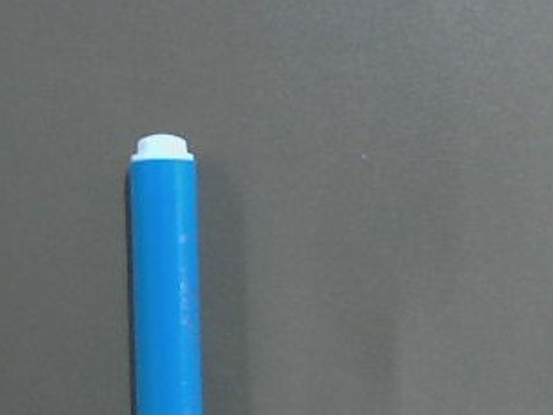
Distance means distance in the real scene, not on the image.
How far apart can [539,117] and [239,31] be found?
79mm

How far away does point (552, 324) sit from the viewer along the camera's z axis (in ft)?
0.701

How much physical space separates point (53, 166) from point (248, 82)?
0.054m

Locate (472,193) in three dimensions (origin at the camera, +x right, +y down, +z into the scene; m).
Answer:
(0.049, -0.003, 0.214)

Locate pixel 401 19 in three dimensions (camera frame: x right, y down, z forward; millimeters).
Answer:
(32, -48, 216)

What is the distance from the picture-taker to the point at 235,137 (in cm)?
21.2

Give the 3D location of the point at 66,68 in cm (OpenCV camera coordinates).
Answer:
(-5.3, -3.5, 21.1)

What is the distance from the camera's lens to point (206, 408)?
0.208 meters

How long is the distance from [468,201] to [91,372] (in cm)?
10.3

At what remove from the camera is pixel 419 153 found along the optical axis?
8.44 inches

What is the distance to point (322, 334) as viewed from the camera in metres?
0.211

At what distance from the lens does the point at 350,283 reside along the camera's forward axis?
0.694 ft

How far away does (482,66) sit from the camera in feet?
0.710

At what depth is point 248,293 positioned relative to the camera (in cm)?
21.0

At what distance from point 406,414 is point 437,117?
0.243 ft

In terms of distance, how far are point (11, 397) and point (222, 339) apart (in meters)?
0.054

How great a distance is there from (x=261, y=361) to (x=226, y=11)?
0.291 feet

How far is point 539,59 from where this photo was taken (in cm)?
21.7
